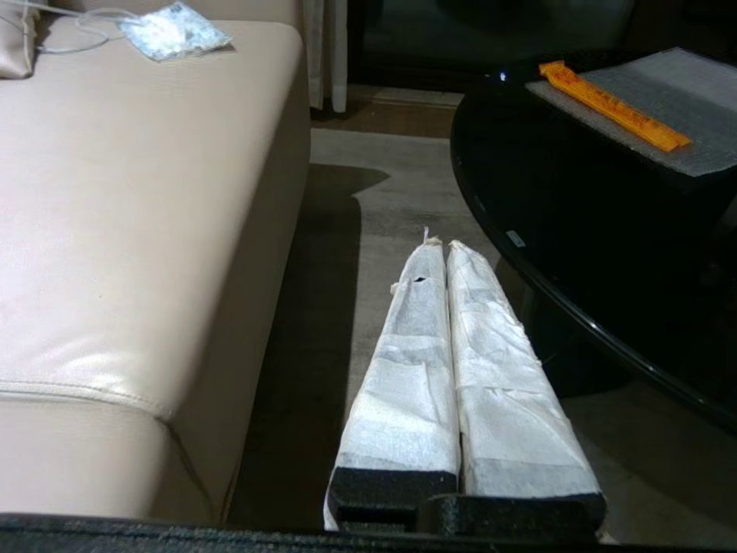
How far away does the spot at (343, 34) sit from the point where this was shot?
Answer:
It's roughly 150.2 centimeters from the lens.
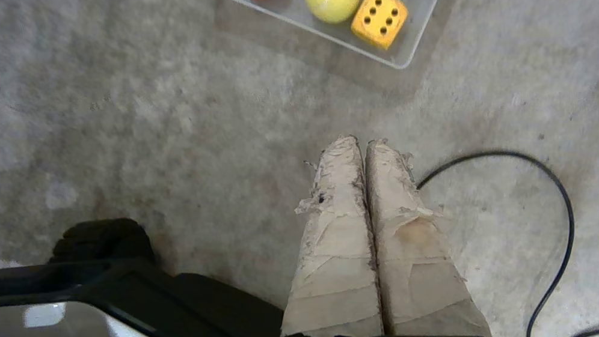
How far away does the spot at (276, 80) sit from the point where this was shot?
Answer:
It's roughly 51.5 centimeters from the lens.
